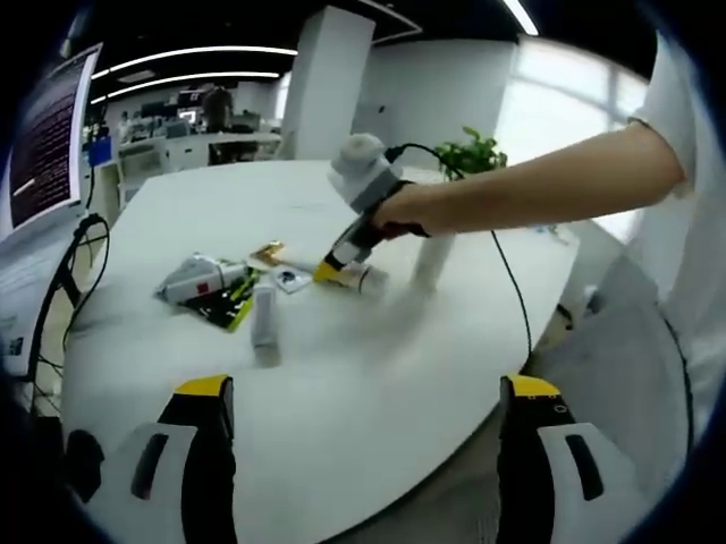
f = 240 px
the spot at [174, 282] camera distance (centimetres): 23
excess range of the spot at [340, 107] relative to the spot at [222, 170] (centimetres): 175
the spot at [330, 69] observed depth (centimetres): 211
